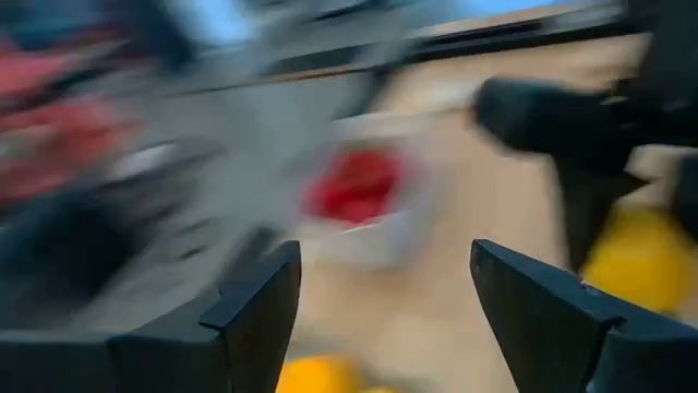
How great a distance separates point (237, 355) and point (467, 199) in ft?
1.303

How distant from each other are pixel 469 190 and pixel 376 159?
0.396ft

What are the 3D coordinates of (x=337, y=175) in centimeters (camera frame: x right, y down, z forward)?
(-1.8, -3.2, 45.5)

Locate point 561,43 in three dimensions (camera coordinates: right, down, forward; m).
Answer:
(0.357, -0.267, 0.596)

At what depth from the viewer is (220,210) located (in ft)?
7.583

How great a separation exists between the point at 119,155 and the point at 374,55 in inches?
100.14

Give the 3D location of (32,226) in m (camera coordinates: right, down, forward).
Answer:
(-1.741, 0.145, 1.902)

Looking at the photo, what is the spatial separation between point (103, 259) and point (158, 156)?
1.175 meters

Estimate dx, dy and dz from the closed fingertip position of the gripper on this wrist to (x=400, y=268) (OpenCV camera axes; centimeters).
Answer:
(4.4, 5.6, 28.1)

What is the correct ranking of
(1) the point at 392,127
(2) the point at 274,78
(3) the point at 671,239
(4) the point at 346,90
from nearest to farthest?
(3) the point at 671,239
(1) the point at 392,127
(4) the point at 346,90
(2) the point at 274,78

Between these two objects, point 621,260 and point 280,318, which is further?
point 621,260

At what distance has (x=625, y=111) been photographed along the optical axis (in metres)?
0.166

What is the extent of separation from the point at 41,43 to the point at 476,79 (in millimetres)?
4130

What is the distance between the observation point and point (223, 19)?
176.16 inches

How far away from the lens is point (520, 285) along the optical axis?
79mm

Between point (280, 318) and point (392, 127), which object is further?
point (392, 127)

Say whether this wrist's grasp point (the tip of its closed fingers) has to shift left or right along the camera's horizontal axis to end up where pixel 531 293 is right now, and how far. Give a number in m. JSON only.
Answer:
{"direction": "right", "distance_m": 0.028}

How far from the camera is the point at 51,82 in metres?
2.858

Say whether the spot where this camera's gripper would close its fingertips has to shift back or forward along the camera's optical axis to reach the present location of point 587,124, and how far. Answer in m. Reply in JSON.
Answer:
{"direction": "forward", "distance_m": 0.043}

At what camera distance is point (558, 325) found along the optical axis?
67mm

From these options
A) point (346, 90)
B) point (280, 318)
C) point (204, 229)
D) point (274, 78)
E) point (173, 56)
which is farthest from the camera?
point (173, 56)

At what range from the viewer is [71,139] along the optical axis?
286.0cm

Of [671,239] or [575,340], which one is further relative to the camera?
[671,239]

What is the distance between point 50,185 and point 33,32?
1819 mm

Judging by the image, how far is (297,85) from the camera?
3.441 metres

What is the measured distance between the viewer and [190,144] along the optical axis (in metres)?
3.276

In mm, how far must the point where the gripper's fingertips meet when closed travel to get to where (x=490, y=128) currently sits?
111
